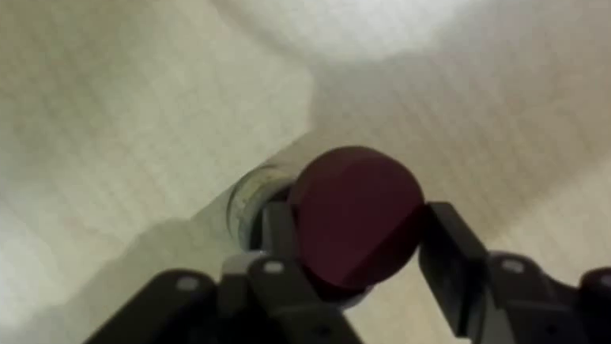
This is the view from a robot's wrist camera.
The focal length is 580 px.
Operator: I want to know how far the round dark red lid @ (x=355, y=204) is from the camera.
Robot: Looking through the camera, the round dark red lid @ (x=355, y=204) is about 16.8 centimetres away.
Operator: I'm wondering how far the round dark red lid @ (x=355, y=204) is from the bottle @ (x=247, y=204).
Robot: A string stretched from the bottle @ (x=247, y=204) to the round dark red lid @ (x=355, y=204) would measure 9.1 centimetres.
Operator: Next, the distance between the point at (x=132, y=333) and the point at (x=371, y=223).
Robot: The point at (x=371, y=223) lies at a distance from the point at (x=132, y=333) of about 8.6 centimetres.
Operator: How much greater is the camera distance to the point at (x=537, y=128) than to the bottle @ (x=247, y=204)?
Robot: The point at (x=537, y=128) is farther from the camera than the bottle @ (x=247, y=204) by 5.2 centimetres.
